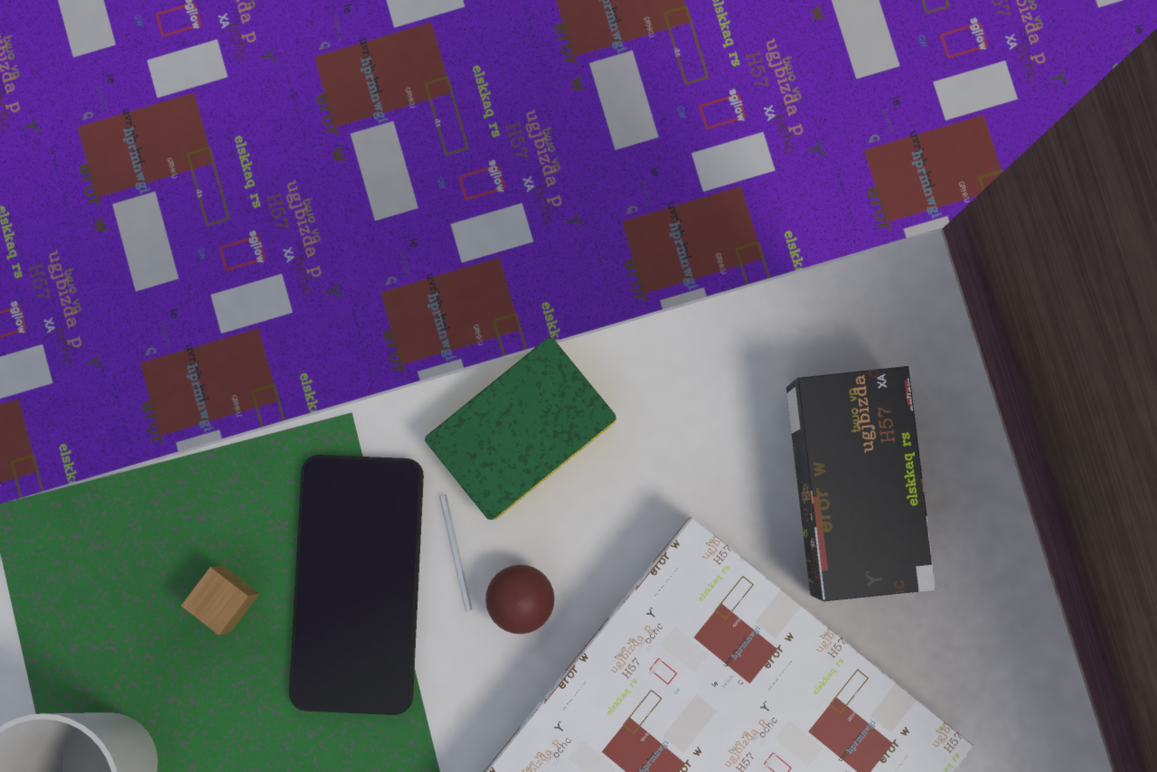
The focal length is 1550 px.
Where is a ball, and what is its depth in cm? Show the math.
Position in the image: (520, 598)
Edge pixels: (495, 575), (543, 623)
Span in pixels = √((543 − 495)² + (623 − 575)²) = 68 px
Real span ≈ 4.1 cm
Depth = focal length × real span / span in pixels = 1550 × 4.1 / 68 = 93.5 cm
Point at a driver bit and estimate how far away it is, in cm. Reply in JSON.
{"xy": [456, 553], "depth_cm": 98.2}
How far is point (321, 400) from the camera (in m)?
1.73
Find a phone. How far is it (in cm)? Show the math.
Position in the image: (356, 585)
Edge pixels: (350, 713), (362, 456)
Span in pixels = √((362 − 350)² + (713 − 456)²) = 257 px
Real span ≈ 16.1 cm
Depth = focal length × real span / span in pixels = 1550 × 16.1 / 257 = 97.1 cm
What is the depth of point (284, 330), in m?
1.73
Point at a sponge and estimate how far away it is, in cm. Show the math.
Position in the image: (521, 428)
Edge pixels: (456, 481), (584, 377)
Span in pixels = √((584 − 456)² + (481 − 377)²) = 165 px
Real span ≈ 10.3 cm
Depth = focal length × real span / span in pixels = 1550 × 10.3 / 165 = 96.8 cm
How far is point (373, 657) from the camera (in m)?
0.97
